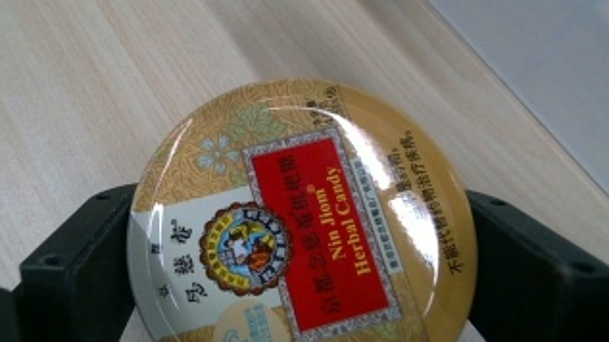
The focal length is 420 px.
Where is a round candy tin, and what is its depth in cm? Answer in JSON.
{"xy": [304, 262], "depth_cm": 7.1}
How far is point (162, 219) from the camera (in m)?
0.073
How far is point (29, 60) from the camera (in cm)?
13.4
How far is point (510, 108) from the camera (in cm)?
12.7
